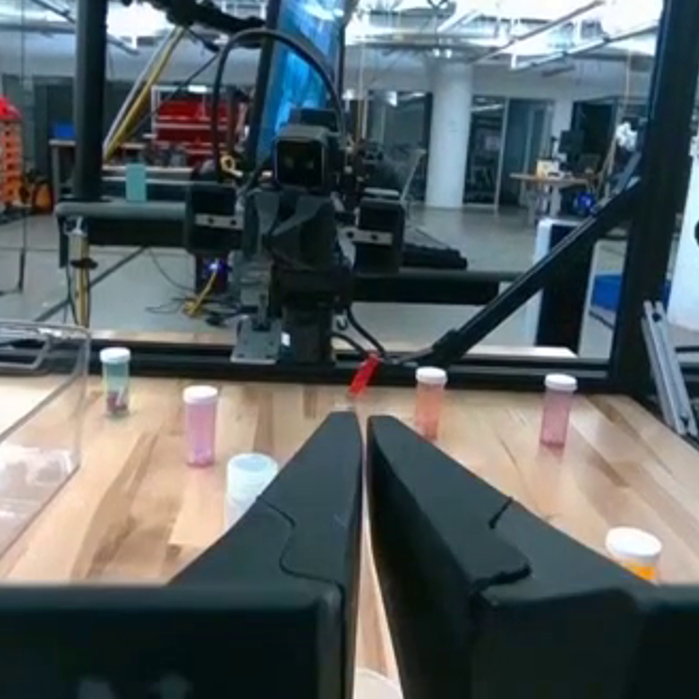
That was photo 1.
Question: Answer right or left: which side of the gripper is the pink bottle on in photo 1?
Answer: Right

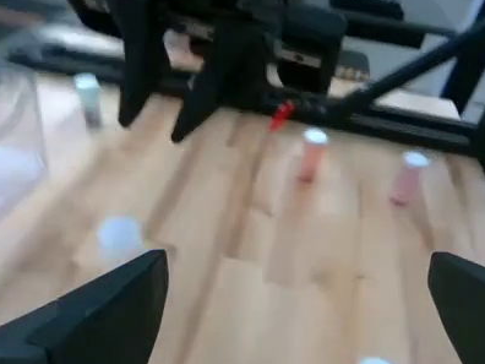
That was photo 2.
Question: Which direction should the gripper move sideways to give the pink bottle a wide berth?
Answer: Left

